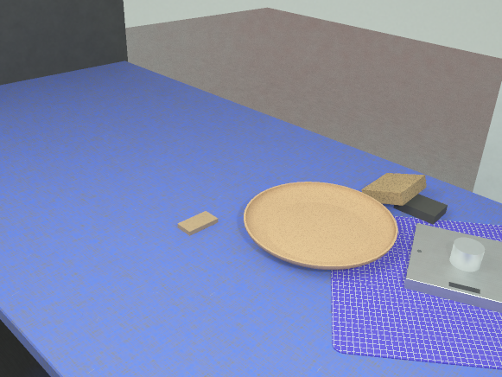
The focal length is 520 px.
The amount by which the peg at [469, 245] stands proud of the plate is 33 mm.
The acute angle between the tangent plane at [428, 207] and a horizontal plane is 0°.
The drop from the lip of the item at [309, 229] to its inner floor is 23 mm.
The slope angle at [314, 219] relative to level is 0°.
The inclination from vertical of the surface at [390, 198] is 0°.
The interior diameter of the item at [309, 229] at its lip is 268 mm.
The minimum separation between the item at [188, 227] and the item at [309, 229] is 51 mm.
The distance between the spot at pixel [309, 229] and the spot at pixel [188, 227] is 217 mm.
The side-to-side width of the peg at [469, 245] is 48 mm.
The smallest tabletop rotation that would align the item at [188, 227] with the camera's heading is 45°.
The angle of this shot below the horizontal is 29°.
